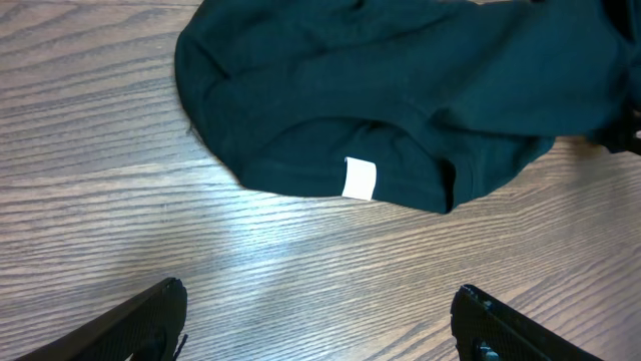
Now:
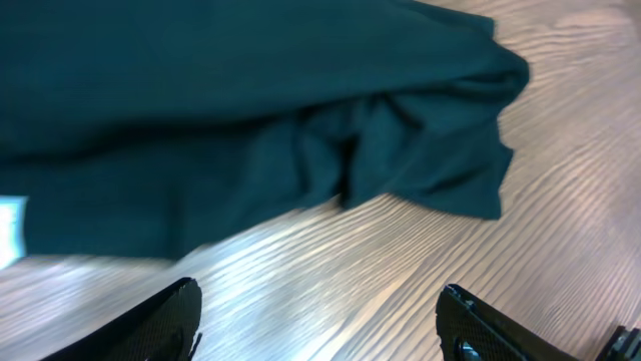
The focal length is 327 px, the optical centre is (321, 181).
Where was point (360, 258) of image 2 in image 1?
[499, 259]
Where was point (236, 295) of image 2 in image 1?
[415, 257]
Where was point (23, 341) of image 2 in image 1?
[300, 244]
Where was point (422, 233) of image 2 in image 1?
[548, 255]
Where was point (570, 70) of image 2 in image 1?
out of view
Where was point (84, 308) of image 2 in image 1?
[331, 235]
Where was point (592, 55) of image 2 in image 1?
out of view
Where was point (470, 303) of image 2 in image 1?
on the gripper
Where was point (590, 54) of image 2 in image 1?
out of view
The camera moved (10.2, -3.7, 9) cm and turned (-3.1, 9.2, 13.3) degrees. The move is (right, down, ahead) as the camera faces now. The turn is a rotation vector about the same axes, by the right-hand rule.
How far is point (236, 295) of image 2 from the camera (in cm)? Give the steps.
In image 1: (415, 257)
Lens distortion: small
Corrected for the turn = (415, 257) rotated by (3.1, -9.2, -13.3) degrees = (372, 220)
Shift in x = 372 − 236 = 136 px
Pixels from centre = 372 − 321 = 51 px
Depth = (focal length × move right − pixels from centre × move ahead) / shift = (327 × 10.2 − 51 × 9) / 136 = (3335.4 − 459) / 136 = 2876.4 / 136 = 21.2 cm
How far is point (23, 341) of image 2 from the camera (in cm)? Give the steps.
In image 1: (300, 244)
Lens distortion: small
Corrected for the turn = (300, 244) rotated by (3.1, -9.2, -13.3) degrees = (261, 236)
Shift in x = 261 − 23 = 238 px
Pixels from centre = 261 − 321 = -60 px
Depth = (focal length × move right − pixels from centre × move ahead) / shift = (327 × 10.2 − (-60) × 9) / 238 = (3335.4 − (-540)) / 238 = 3875.4 / 238 = 16.3 cm
